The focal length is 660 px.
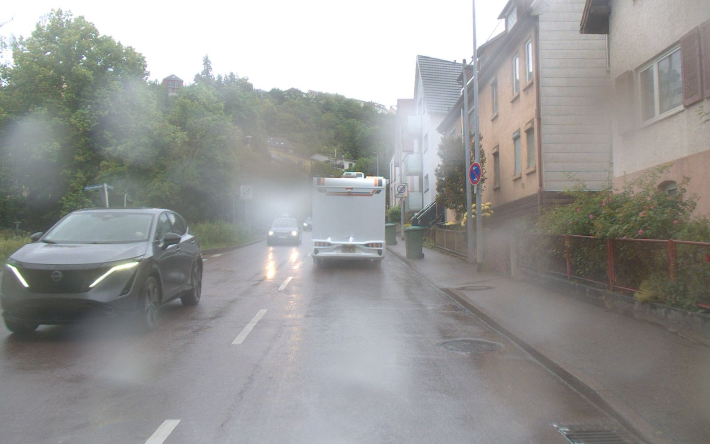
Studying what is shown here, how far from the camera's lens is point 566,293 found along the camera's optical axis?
37.9ft

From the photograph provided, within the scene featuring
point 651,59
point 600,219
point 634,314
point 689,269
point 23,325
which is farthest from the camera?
point 651,59

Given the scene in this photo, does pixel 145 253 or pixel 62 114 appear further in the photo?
pixel 62 114

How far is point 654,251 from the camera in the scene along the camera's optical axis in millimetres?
9006

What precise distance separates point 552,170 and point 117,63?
29.6m

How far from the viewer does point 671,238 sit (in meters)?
8.88

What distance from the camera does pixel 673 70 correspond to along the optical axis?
13310mm

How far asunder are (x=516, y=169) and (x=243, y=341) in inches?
699

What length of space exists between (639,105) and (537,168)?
7.27 meters

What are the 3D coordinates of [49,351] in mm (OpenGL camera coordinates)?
(-3775, -1520, -8212)

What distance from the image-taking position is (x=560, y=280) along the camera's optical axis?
38.9 feet

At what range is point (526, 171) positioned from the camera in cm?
2245

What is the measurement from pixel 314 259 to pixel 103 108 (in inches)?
954

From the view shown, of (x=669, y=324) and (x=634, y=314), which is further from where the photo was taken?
(x=634, y=314)

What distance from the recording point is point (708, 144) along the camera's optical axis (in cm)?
1152

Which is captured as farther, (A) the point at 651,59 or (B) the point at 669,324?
(A) the point at 651,59

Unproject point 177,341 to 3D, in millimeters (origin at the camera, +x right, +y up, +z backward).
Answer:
(-2162, -1381, -8090)

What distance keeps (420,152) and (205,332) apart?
144ft

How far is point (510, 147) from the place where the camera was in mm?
24711

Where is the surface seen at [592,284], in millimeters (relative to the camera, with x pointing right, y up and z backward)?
(3794, -951, -10511)

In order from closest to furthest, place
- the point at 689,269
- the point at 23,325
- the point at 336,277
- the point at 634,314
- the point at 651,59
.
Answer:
the point at 689,269 < the point at 23,325 < the point at 634,314 < the point at 651,59 < the point at 336,277

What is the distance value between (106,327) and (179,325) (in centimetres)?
102

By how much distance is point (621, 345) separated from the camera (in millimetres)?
7248
